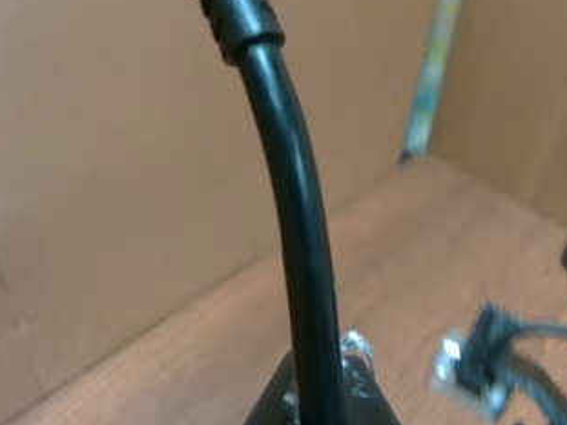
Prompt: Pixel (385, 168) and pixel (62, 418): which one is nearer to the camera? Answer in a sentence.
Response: It's pixel (62, 418).

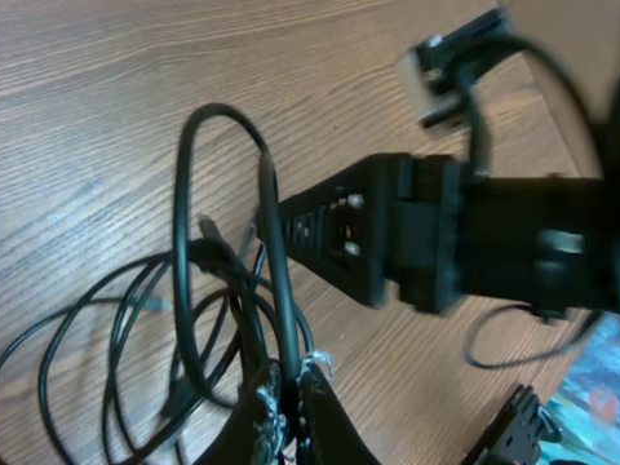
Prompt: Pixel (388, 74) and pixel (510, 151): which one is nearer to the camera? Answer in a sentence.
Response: It's pixel (388, 74).

